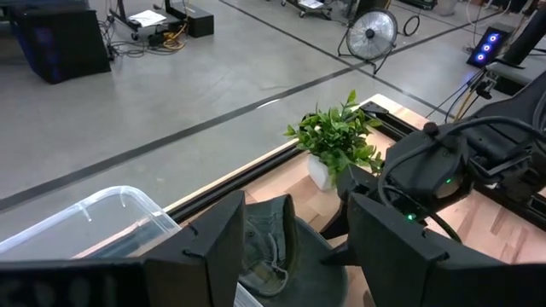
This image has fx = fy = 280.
Relative to the end effector, the small potted plant falls on the right.
